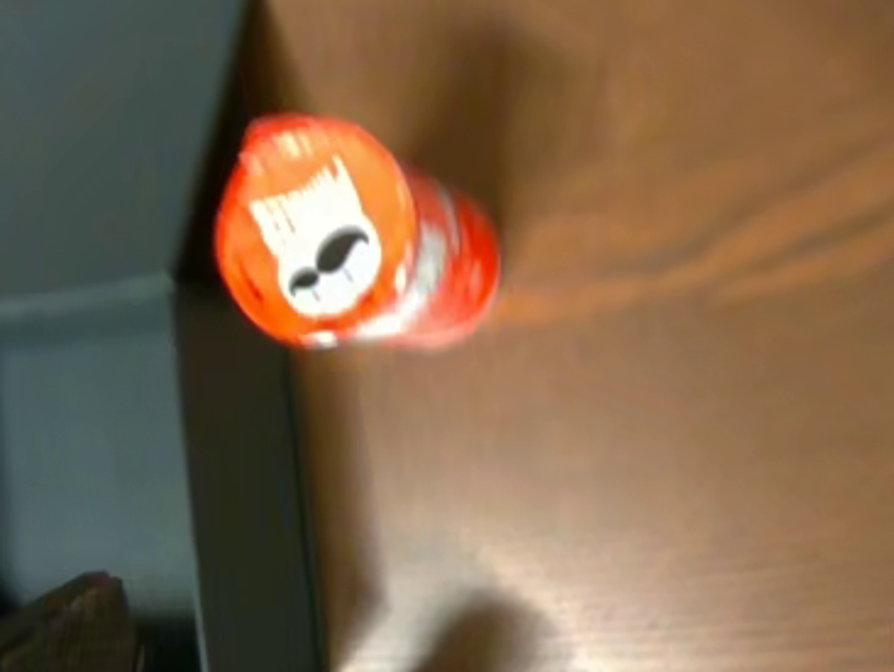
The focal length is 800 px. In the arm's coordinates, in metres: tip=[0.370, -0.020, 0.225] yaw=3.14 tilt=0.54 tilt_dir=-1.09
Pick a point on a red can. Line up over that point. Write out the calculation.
Red can: at (357, 257)
Spot straight below the gripper: (662, 449)
Offset right in the picture ≈ -0.088 m
Offset up in the picture ≈ 0.067 m
Picture right, in the arm's axes = (cos(yaw), sin(yaw)) = (cos(3.14), sin(3.14)) = (-1.000, 0.002)
Picture up, in the arm's axes = (-sin(yaw), cos(yaw)) = (-0.002, -1.000)
Move = offset right × picture right + offset up × picture up = -0.088 × (-1.000, 0.002) + 0.067 × (-0.002, -1.000) = (0.088, -0.067) m
Target = tip + move = (0.370, -0.020) + (0.088, -0.067) = (0.458, -0.087) m
Length of the move = √(0.088² + (-0.067)²) = 0.111 m
Already lined up (within 0.02 m)? 0.111 ≥ 0.02, so no
